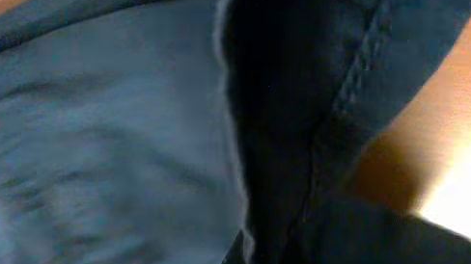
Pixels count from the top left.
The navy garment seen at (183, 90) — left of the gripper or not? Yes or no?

yes

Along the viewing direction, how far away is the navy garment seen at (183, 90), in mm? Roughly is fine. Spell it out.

two hundred thirteen millimetres

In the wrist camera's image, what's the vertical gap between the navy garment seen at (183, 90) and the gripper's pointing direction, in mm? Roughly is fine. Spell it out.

up: one millimetre

